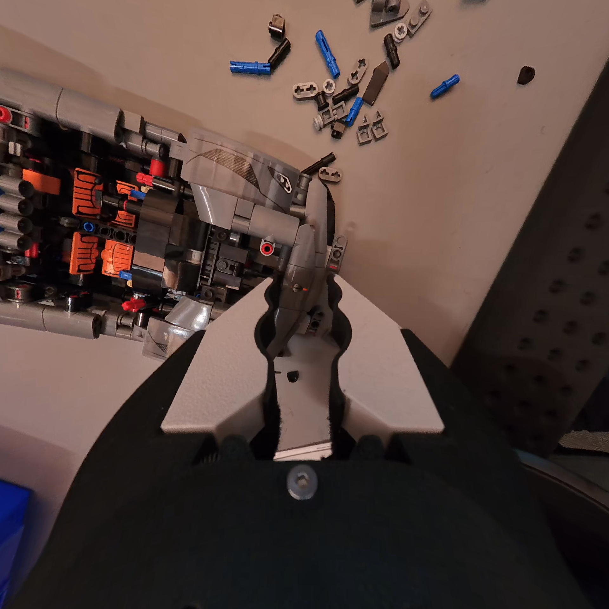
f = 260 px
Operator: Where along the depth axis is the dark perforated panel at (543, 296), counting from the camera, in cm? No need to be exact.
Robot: About 17 centimeters from the camera.
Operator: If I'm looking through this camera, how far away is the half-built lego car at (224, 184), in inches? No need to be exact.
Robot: Somewhere near 5 inches.
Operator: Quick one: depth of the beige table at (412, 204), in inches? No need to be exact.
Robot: The depth is 7 inches.
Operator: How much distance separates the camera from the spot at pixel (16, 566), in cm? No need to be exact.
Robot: It's about 24 centimeters away.
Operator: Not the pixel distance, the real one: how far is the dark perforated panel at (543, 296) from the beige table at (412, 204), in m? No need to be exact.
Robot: Around 0.11 meters, point to point.
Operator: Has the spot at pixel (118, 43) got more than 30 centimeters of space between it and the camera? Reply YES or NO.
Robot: NO
